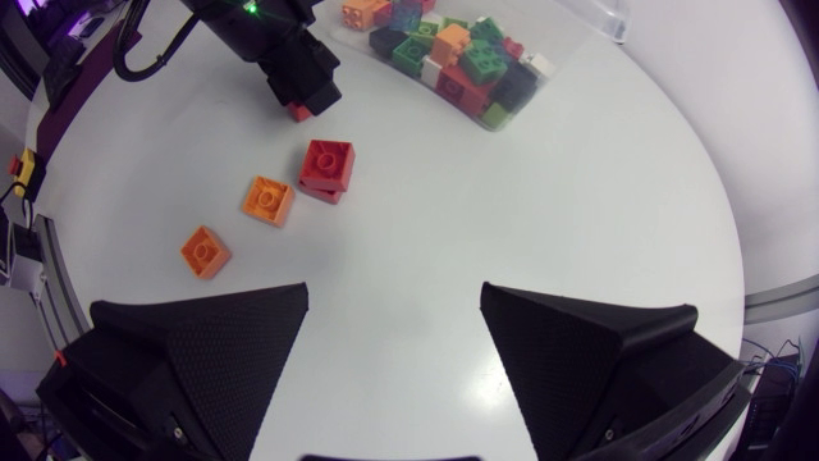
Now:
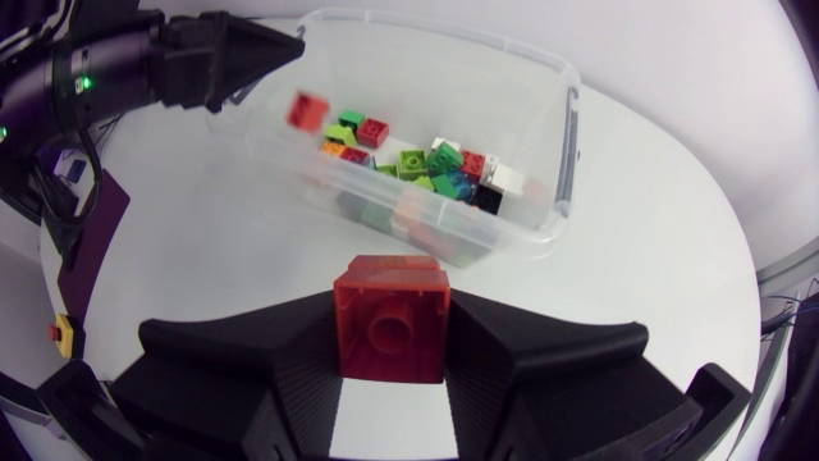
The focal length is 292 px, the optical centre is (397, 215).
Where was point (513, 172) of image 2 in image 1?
[551, 64]
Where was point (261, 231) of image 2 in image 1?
hidden
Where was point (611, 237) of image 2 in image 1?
[633, 168]
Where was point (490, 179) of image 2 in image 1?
[529, 61]
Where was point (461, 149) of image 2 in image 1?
[504, 31]
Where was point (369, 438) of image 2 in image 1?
[334, 309]
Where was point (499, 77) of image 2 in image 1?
out of view
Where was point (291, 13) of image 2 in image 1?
out of view
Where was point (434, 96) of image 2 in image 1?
out of view
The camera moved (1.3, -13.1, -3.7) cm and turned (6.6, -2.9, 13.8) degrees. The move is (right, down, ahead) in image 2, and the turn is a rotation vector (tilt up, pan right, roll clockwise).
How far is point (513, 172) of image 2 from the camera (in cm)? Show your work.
Same point in image 1: (551, 64)
Lens distortion: too large to triangulate
Estimated depth ≈ 31.4 cm
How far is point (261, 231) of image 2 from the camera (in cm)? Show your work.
Same point in image 1: hidden, so can't triangulate
Estimated depth ≈ 34.5 cm
